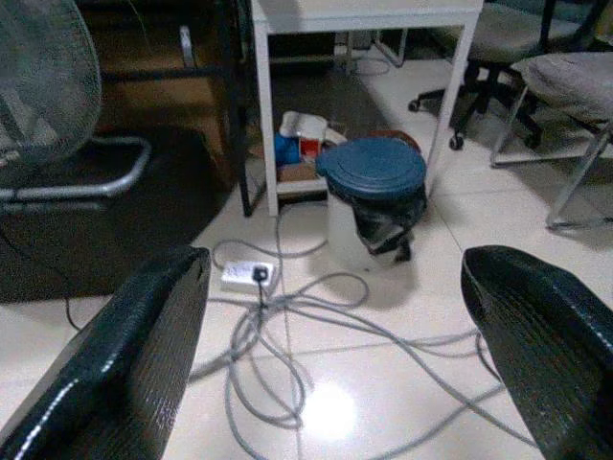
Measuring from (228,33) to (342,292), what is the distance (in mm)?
714

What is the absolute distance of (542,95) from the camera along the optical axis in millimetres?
1121

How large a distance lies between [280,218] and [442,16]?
0.719 m

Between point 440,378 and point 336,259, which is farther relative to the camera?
point 336,259

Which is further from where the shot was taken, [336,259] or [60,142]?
[336,259]

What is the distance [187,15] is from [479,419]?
115.6 centimetres

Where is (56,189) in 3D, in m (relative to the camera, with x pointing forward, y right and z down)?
(0.835, -0.542, -0.077)

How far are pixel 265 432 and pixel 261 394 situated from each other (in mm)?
80

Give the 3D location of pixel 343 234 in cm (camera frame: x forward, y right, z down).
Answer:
(102.9, 9.7, 2.4)

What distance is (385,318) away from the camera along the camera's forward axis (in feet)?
3.228

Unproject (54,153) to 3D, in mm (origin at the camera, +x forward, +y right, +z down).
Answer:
(875, -573, -161)

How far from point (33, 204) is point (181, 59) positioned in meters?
0.512

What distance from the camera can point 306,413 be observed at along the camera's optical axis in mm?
822

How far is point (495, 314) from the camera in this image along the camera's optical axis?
0.084 meters

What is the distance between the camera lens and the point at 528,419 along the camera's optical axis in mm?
80

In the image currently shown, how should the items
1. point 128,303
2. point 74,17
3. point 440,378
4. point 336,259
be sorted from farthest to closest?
point 336,259, point 440,378, point 74,17, point 128,303

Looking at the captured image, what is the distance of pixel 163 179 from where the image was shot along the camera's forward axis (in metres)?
0.980

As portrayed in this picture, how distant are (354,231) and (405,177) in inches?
7.33

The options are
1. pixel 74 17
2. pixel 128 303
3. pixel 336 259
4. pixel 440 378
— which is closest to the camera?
pixel 128 303

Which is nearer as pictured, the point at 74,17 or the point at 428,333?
the point at 74,17

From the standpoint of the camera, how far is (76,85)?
76.3cm

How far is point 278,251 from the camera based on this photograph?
1.164 meters

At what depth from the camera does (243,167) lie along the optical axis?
117.4 cm
